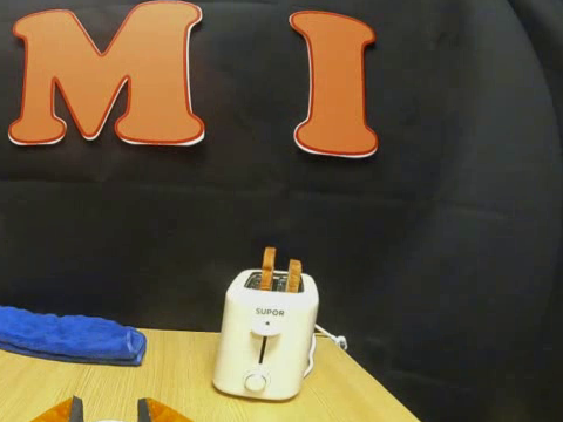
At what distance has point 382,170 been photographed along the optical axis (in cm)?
64.5

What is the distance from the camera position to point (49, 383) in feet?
1.212

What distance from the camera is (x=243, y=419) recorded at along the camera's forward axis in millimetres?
384

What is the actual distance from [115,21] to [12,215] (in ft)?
1.496

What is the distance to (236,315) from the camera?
430 mm

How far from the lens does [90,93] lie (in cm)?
54.5

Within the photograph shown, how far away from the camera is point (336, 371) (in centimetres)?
54.6

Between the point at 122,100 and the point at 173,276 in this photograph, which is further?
the point at 173,276

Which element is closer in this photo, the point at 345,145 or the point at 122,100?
the point at 122,100

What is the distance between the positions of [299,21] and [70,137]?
1.541 feet

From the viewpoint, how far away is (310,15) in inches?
23.27

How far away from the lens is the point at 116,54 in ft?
1.787

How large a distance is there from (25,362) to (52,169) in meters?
0.379

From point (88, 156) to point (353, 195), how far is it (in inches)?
18.01

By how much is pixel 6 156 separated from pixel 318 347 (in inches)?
27.41

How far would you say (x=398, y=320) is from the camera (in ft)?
2.278

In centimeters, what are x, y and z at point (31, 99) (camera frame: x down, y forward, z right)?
(-24.3, 52.9, -41.8)

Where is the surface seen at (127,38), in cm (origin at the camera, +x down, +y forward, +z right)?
(-34.5, 54.5, -22.7)

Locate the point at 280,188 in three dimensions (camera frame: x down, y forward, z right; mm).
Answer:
(-42, 621, 0)

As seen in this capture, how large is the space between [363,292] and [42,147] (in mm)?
652
